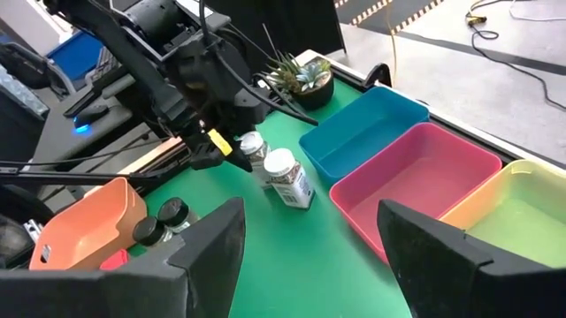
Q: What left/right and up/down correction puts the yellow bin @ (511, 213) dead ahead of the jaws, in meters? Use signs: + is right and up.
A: [0.270, -0.130]
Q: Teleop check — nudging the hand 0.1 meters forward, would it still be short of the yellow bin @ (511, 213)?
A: Yes
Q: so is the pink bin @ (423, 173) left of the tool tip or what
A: No
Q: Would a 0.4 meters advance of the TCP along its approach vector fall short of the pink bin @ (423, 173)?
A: No
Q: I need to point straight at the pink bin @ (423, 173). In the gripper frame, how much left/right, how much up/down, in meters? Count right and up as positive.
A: [0.198, -0.117]
